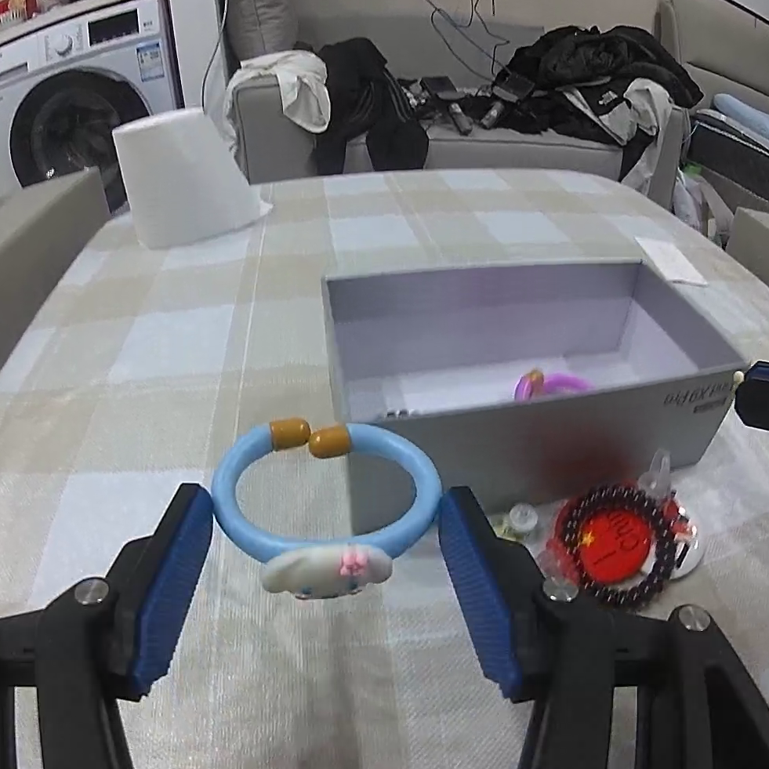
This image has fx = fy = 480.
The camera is 6.6 inches above the table.
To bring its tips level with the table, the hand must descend 2.2 inches.
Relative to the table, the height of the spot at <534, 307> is 1.4 inches.
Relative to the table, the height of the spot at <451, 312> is 1.4 inches.
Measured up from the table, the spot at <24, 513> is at 0.0 inches.
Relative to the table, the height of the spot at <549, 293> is 1.8 inches.
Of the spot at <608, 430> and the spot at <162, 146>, the spot at <608, 430> is lower.
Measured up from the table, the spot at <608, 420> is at 1.9 inches.
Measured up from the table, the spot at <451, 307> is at 1.6 inches.
